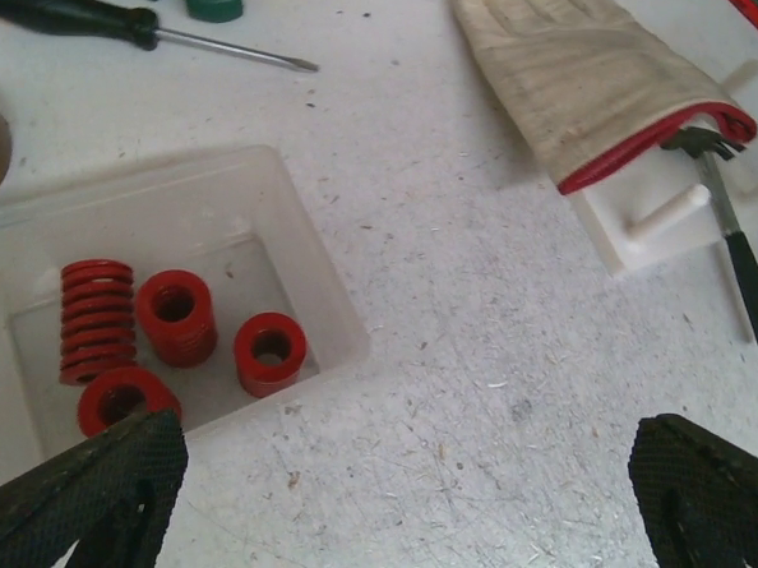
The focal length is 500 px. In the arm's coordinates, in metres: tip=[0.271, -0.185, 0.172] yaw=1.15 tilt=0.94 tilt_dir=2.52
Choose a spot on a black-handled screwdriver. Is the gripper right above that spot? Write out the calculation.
Black-handled screwdriver: at (42, 5)
Going straight down, the gripper lands at: (326, 486)
Gap right in the picture ≈ -0.182 m
Gap up in the picture ≈ 0.243 m
Picture right, in the arm's axes = (cos(yaw), sin(yaw)) = (cos(1.15), sin(1.15)) = (0.408, 0.913)
Picture up, in the arm's axes = (-sin(yaw), cos(yaw)) = (-0.913, 0.408)
Move = gap right × picture right + gap up × picture up = -0.182 × (0.408, 0.913) + 0.243 × (-0.913, 0.408) = (-0.296, -0.067) m
Goal = tip + move = (0.271, -0.185) + (-0.296, -0.067) = (-0.025, -0.252) m
Distance to move = √((-0.296)² + (-0.067)²) = 0.303 m
Lined up (within 0.02 m)? 0.303 ≥ 0.02, so no
